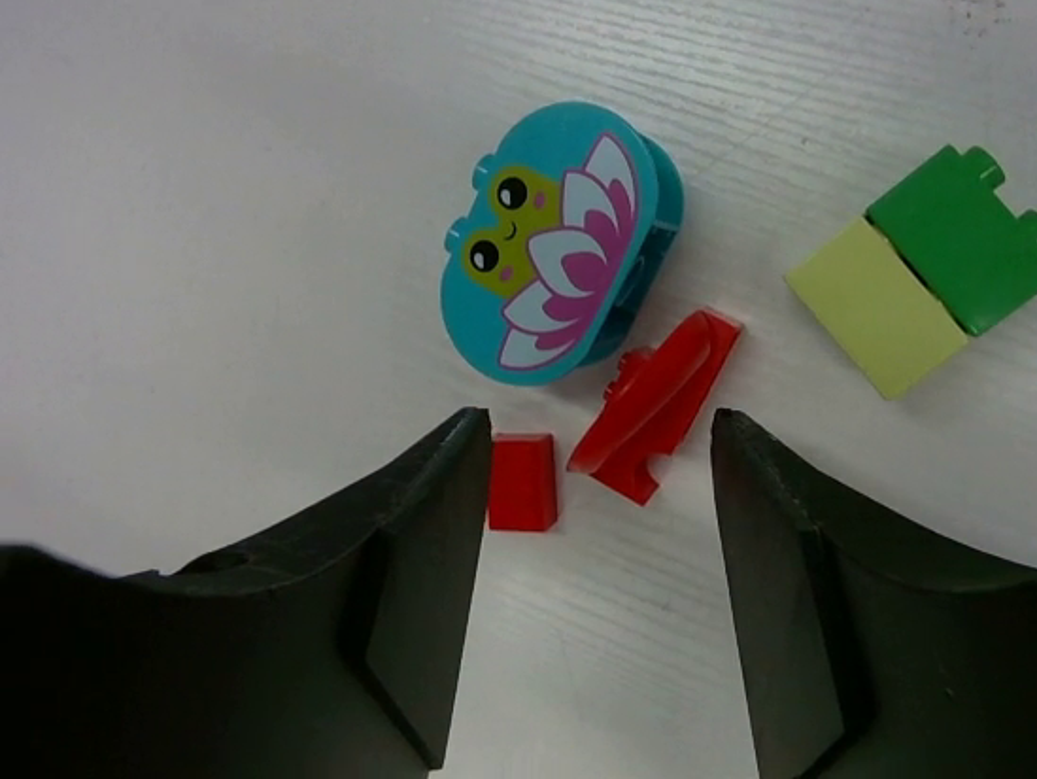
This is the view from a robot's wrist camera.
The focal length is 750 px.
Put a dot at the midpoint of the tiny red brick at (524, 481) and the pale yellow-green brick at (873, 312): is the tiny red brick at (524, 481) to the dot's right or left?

left

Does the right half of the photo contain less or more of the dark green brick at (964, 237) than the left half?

more

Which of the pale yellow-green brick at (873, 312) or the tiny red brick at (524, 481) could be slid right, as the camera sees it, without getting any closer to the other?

the pale yellow-green brick

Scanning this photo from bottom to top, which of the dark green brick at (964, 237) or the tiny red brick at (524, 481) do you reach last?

the dark green brick

